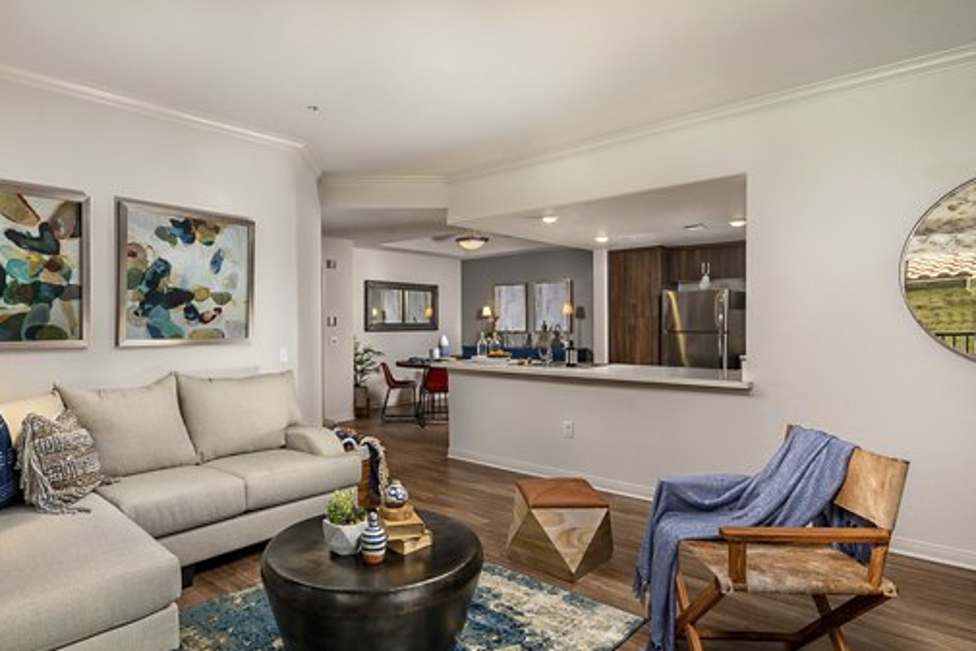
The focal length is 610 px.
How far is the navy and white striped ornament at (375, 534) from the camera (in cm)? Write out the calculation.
Endpoints: (376, 511), (372, 564)
Real size ~ 18.6 cm
Size in pixels = sqrt((376 - 372)**2 + (564 - 511)**2) = 53 px
Depth = focal length * real size / size in pixels = 610 * 18.6 / 53 = 214.1 cm
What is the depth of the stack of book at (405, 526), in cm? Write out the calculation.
Endpoints: (401, 504), (413, 553)
Real size ~ 18.4 cm
Size in pixels = sqrt((413 - 401)**2 + (553 - 504)**2) = 50 px
Depth = focal length * real size / size in pixels = 610 * 18.4 / 50 = 224.5 cm
